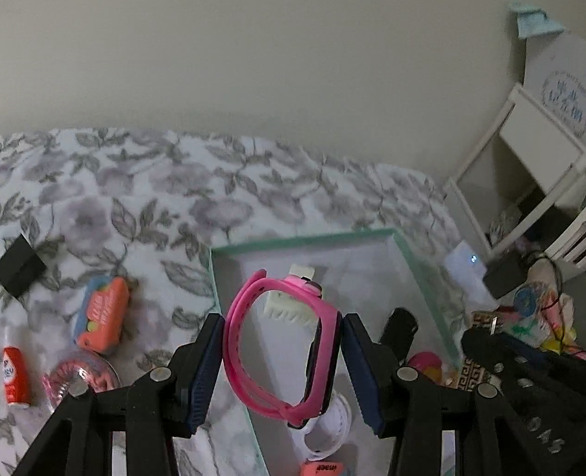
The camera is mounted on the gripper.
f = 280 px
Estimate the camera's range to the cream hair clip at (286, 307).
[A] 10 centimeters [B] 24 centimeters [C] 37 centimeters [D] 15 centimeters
B
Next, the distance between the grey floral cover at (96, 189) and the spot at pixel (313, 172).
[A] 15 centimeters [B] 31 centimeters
B
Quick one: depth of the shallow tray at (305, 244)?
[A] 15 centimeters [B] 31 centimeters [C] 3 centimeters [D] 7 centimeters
B
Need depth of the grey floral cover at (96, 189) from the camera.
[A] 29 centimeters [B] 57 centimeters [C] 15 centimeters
A
